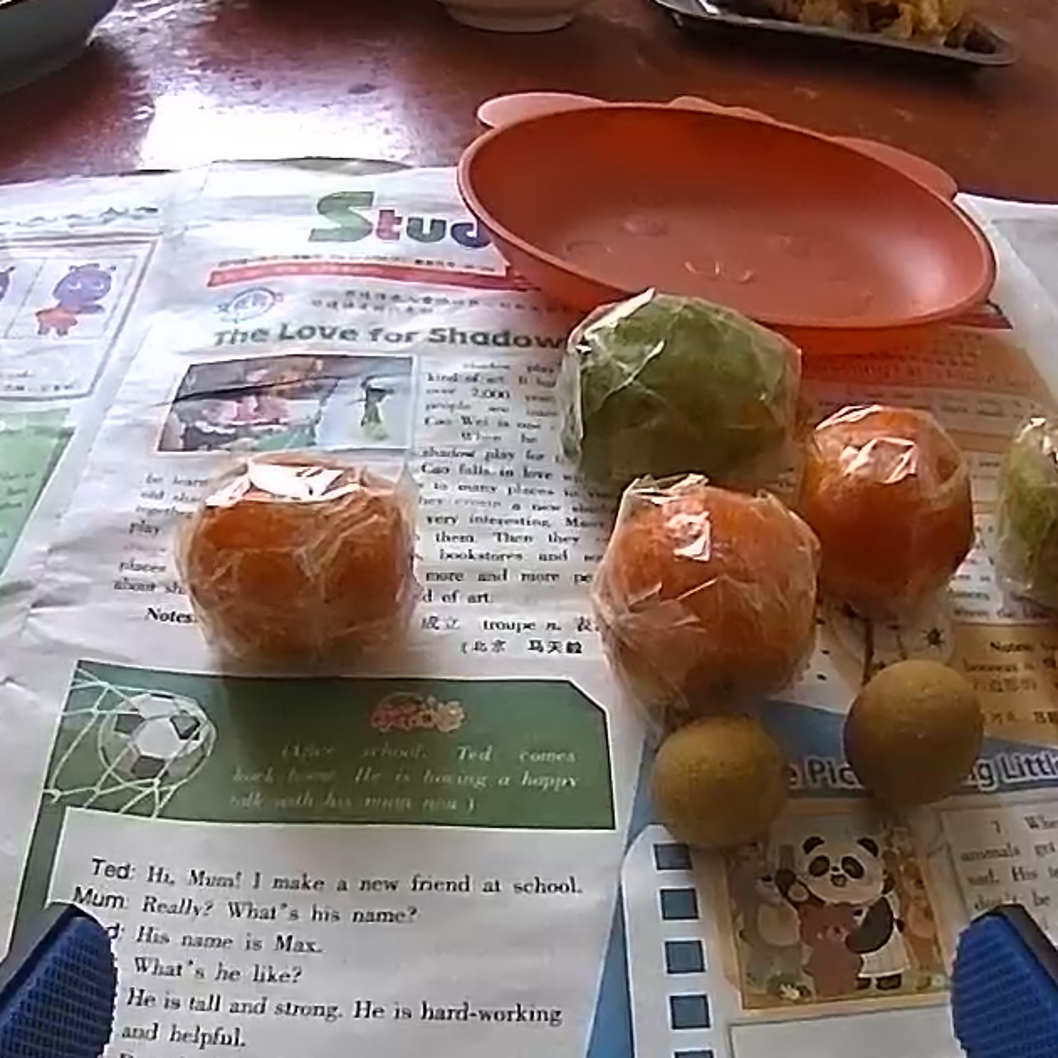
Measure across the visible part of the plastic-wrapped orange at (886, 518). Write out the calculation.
True size ≈ 4.2 cm
Opposite edges: (886, 407), (886, 617)
Apparent size = 617 - 407 = 210 px
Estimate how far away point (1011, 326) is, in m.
0.290
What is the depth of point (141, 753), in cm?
18.1
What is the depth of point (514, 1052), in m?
0.151
